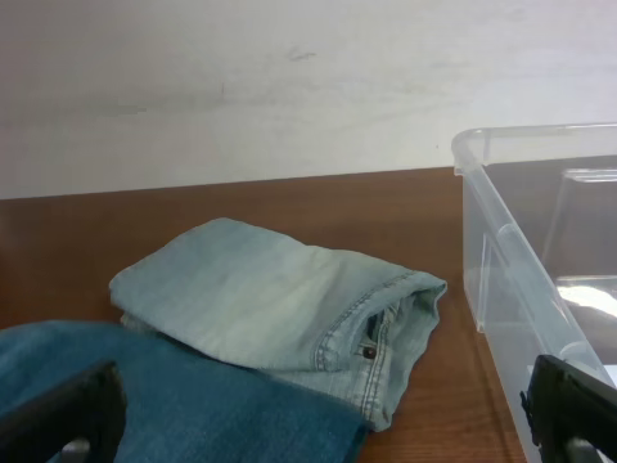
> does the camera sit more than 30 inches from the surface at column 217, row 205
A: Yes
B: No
B
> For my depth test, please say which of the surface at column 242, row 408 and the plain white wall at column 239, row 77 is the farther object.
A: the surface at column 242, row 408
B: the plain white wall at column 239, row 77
B
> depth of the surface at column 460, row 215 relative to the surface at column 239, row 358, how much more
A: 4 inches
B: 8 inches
B
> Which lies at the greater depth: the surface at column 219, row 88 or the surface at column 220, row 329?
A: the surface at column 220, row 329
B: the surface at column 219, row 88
B
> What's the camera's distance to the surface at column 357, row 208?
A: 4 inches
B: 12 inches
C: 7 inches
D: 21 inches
D
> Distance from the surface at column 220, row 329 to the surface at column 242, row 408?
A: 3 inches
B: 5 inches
A
